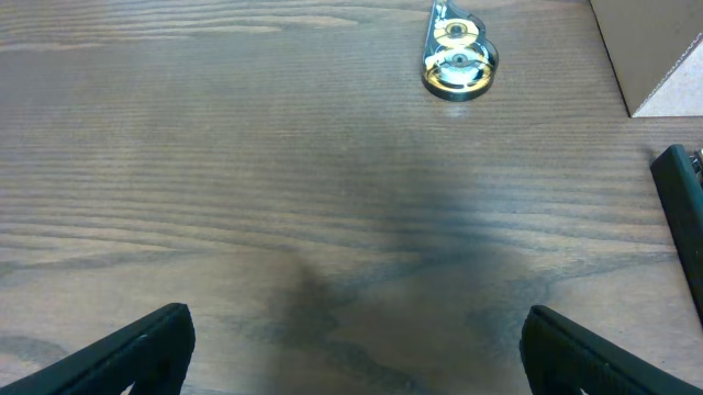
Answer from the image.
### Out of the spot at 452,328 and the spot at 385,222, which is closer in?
The spot at 452,328.

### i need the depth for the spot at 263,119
23.6 cm.

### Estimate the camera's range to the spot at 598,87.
21.4 cm.

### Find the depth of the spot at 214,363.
16.9 cm.

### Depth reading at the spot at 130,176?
22.8 cm.

